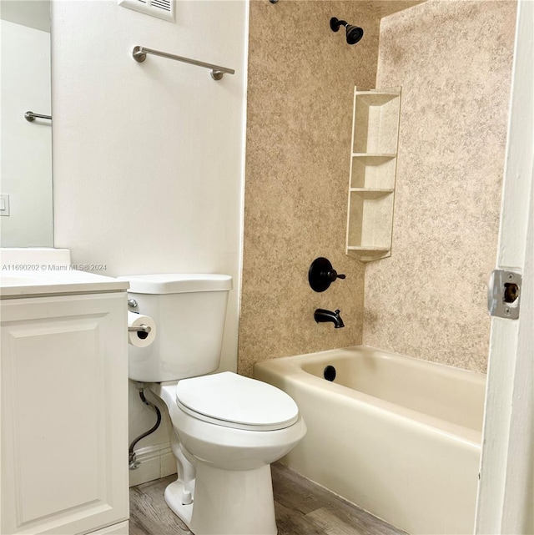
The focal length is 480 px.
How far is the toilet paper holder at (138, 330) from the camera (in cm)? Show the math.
Endpoints: (127, 327), (151, 330)
Physical size ≈ 7.2 cm
Apparent size = √((151 − 127)² + (330 − 327)²) = 24 px
Depth = focal length × physical size / apparent size = 480 × 7.2 / 24 = 144.0 cm
